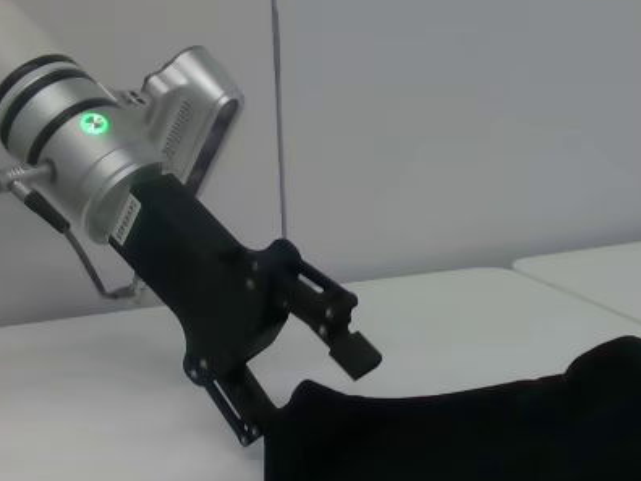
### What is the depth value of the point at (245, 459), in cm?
Close to 51.5 cm.

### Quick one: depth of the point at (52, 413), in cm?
Roughly 58.5 cm.

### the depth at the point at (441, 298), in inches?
31.2 in or so.

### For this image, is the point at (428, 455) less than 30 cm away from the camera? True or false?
false

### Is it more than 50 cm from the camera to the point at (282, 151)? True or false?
true

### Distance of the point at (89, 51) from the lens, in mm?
The depth is 759 mm.

